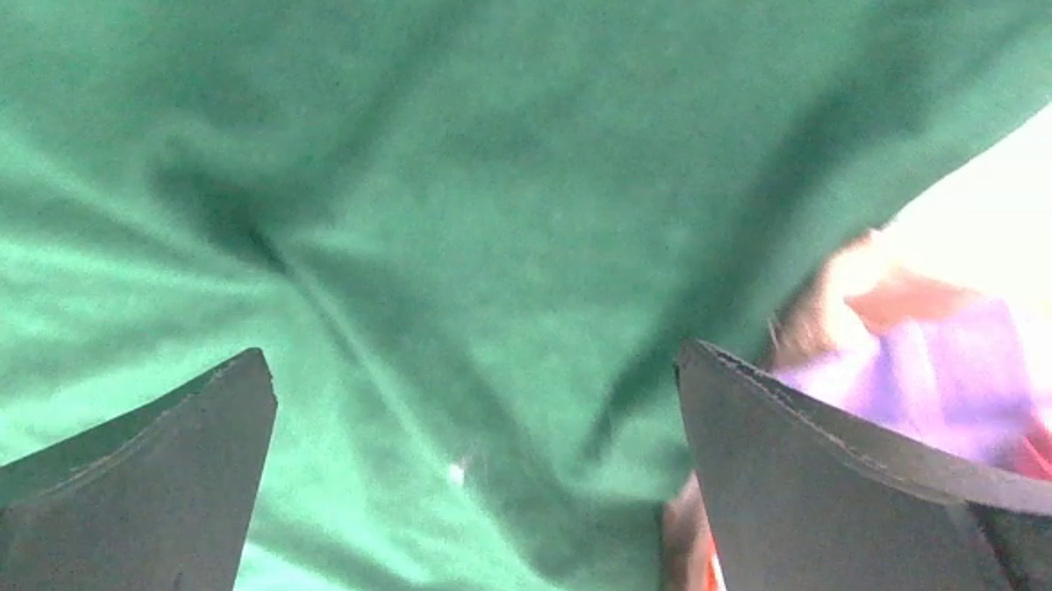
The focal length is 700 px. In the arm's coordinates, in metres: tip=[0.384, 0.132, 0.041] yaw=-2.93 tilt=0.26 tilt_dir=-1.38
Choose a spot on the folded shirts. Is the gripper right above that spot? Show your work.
Folded shirts: at (954, 373)
Going straight down, the gripper lands at: (474, 286)
Gap right in the picture: about 0.098 m
Gap up in the picture: about 0.003 m
Picture right, in the arm's axes = (cos(yaw), sin(yaw)) = (cos(-2.93), sin(-2.93)) = (-0.978, -0.210)
Picture up, in the arm's axes = (-sin(yaw), cos(yaw)) = (0.210, -0.978)
Move = gap right * picture right + gap up * picture up = 0.098 * (-0.978, -0.210) + 0.003 * (0.210, -0.978) = (-0.095, -0.024) m
Goal = tip + move = (0.384, 0.132) + (-0.095, -0.024) = (0.289, 0.108) m
Distance to move = sqrt((-0.095)^2 + (-0.024)^2) = 0.098 m
Lined up (within 0.02 m)? 0.098 >= 0.02, so no
